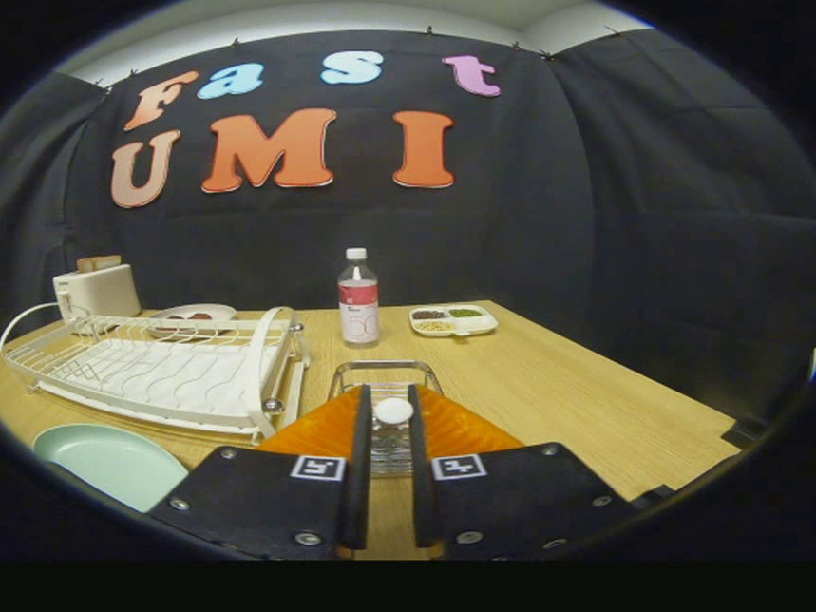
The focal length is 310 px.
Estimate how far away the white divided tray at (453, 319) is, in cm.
59.1
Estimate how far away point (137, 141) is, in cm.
62.9
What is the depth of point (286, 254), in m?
0.723
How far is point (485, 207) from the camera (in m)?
0.746
